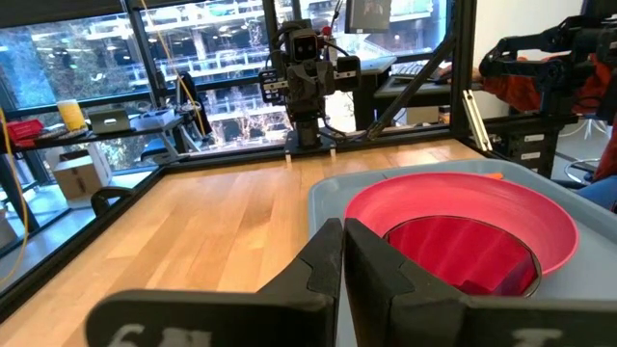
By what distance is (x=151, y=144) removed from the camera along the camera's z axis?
2.470 metres

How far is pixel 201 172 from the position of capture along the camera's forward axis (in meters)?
0.754

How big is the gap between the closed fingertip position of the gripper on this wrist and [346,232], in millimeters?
18

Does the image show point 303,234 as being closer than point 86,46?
Yes

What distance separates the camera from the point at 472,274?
0.220 m

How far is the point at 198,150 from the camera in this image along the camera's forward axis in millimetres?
2288

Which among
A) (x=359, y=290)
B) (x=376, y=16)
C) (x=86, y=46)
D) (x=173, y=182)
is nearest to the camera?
(x=359, y=290)

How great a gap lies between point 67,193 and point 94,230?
100.66 inches

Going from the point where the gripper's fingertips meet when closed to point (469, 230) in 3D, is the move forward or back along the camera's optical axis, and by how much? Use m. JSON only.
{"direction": "forward", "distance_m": 0.109}

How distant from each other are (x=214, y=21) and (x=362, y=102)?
216.1 centimetres

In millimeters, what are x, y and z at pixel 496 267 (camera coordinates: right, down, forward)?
(122, 60, 203)

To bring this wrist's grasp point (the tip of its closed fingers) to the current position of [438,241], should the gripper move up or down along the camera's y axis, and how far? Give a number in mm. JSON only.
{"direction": "down", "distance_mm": 28}

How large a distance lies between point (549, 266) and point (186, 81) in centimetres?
272.1

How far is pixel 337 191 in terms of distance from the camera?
1.752 ft

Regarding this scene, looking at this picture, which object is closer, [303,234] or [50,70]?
[303,234]

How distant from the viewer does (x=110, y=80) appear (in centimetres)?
279.9

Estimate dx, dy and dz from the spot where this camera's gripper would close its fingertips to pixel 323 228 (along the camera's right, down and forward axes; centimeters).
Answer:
(-0.7, -0.4, -1.8)

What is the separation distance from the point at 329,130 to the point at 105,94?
2861mm

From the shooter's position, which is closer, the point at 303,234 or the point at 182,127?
the point at 303,234

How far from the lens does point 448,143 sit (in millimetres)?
729

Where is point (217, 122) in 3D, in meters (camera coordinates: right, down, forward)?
(-0.902, -0.516, 2.993)

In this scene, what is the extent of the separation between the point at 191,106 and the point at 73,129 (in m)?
0.717

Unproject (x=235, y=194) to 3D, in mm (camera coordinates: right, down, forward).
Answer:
(-147, 34, 607)

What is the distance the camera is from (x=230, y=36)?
275.6 cm

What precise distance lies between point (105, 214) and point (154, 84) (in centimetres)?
266.3

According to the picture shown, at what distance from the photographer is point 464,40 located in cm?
67.5

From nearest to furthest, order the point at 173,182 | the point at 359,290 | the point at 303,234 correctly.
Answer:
the point at 359,290
the point at 303,234
the point at 173,182
